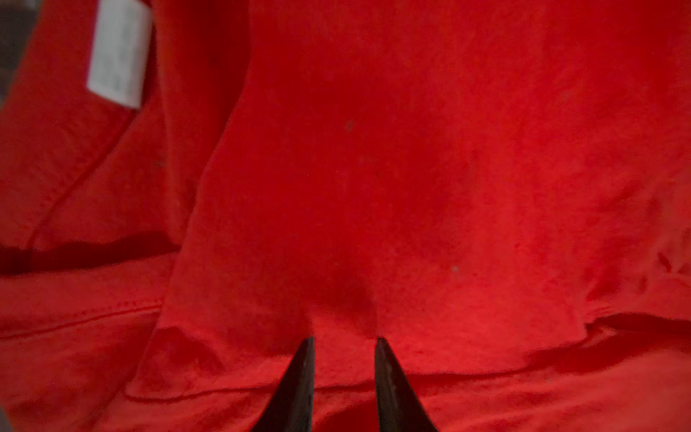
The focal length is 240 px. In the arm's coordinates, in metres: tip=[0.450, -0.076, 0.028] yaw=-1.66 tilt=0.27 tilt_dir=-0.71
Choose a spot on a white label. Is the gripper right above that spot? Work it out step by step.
White label: at (123, 21)
Spot straight below the gripper: (337, 331)
Gap right in the image ≈ -0.059 m
Gap up in the image ≈ 0.104 m
Image right, in the arm's axes = (cos(yaw), sin(yaw)) = (cos(-1.66), sin(-1.66)) = (-0.089, -0.996)
Image up, in the arm's axes = (-sin(yaw), cos(yaw)) = (0.996, -0.089)
Move = gap right · image right + gap up · image up = -0.059 · (-0.089, -0.996) + 0.104 · (0.996, -0.089) = (0.109, 0.050) m
Goal = tip + move = (0.450, -0.076) + (0.109, 0.050) = (0.559, -0.026) m
Length of the move = √(0.109² + 0.050²) = 0.120 m
Lined up (within 0.02 m)? 0.120 ≥ 0.02, so no
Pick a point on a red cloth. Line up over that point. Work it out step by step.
Red cloth: at (433, 188)
Spot straight below the gripper: (337, 331)
Gap right in the image ≈ 0.037 m
Gap up in the image ≈ 0.059 m
Image right, in the arm's axes = (cos(yaw), sin(yaw)) = (cos(-1.66), sin(-1.66)) = (-0.089, -0.996)
Image up, in the arm's axes = (-sin(yaw), cos(yaw)) = (0.996, -0.089)
Move = gap right · image right + gap up · image up = 0.037 · (-0.089, -0.996) + 0.059 · (0.996, -0.089) = (0.055, -0.042) m
Goal = tip + move = (0.450, -0.076) + (0.055, -0.042) = (0.505, -0.118) m
Length of the move = √(0.055² + (-0.042)²) = 0.069 m
Lined up to begin with (within 0.02 m)? 0.069 ≥ 0.02, so no
